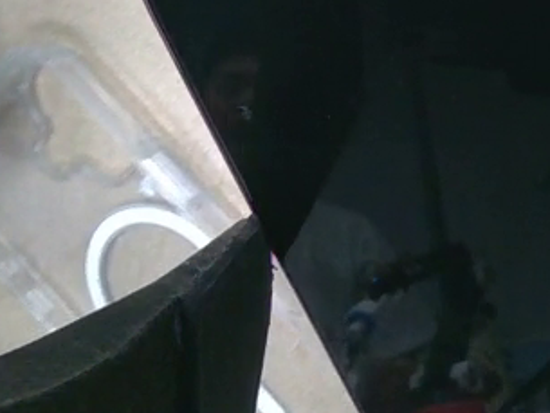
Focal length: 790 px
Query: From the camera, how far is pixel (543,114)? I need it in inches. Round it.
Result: The depth is 4 in.
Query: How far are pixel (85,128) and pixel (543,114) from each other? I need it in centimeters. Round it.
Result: About 16 cm.
